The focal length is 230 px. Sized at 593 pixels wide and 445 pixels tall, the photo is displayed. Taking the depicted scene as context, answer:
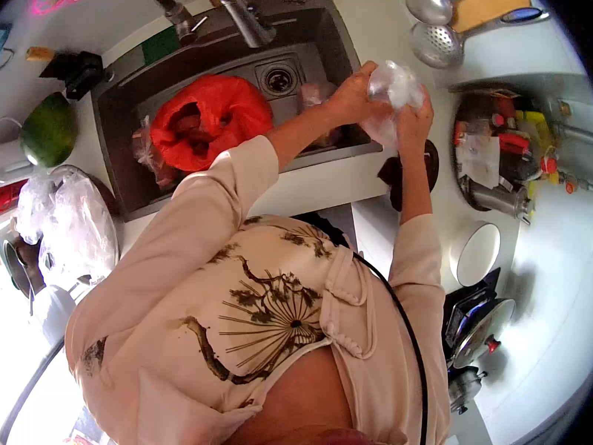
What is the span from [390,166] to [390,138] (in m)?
0.10

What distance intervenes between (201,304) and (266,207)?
39.3 cm

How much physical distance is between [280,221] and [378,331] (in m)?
0.26

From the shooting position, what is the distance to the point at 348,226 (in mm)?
1343

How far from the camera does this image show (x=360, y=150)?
476 mm

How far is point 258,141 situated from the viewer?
29.4 cm

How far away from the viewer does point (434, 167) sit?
450mm

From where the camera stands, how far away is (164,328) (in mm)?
113

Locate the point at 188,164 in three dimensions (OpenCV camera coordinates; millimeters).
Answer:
(-251, -140, 481)

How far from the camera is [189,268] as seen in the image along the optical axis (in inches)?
6.29

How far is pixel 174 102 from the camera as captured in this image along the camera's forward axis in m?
0.43

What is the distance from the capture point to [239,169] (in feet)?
0.94

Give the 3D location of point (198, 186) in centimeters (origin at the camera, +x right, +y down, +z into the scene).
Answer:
(-11.6, -4.4, 24.9)

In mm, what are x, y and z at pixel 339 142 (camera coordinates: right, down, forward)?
(126, -226, 612)

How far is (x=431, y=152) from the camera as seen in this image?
1.444 feet
